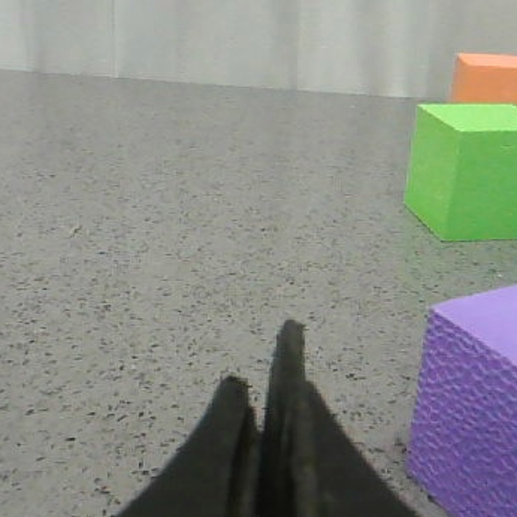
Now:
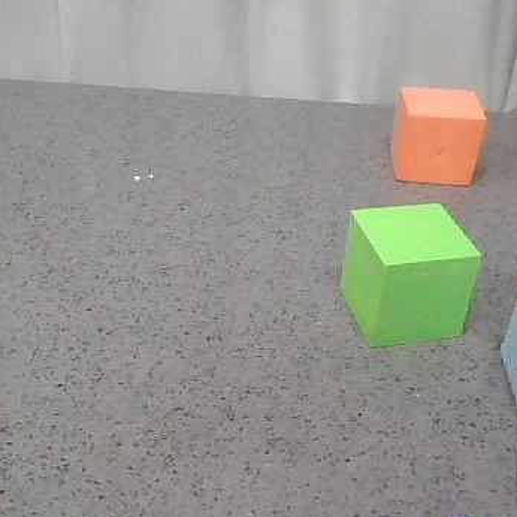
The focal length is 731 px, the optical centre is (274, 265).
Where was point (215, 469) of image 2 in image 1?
[275, 316]
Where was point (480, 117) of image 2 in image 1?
out of view
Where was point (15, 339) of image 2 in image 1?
[56, 222]
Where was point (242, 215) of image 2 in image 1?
[295, 157]
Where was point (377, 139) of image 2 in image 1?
hidden
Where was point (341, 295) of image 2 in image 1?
[405, 207]
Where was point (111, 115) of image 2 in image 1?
[160, 96]
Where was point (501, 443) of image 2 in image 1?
out of view
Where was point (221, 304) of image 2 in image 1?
[276, 208]
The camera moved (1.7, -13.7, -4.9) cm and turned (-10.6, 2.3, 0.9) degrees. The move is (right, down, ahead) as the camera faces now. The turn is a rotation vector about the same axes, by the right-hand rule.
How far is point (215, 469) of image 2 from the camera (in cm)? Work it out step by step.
In image 1: (275, 316)
Lens distortion: small
Without the rotation = (275, 316) rotated by (10.6, -2.3, -0.9) degrees = (245, 180)
Disparity in y = 180 − 469 = -289 px
Pixels from centre = 180 − 265 = -85 px
Depth = (focal length × move down − pixels from centre × move ahead) / disparity = (731 × (-13.7) − (-85) × (-4.9)) / (-289) = (-10014.7 − 416.5) / (-289) = -10431.2 / (-289) = 36.1 cm
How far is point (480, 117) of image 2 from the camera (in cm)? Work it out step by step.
In image 1: out of view, so can't triangulate
Depth by eye ≈ 57.6 cm
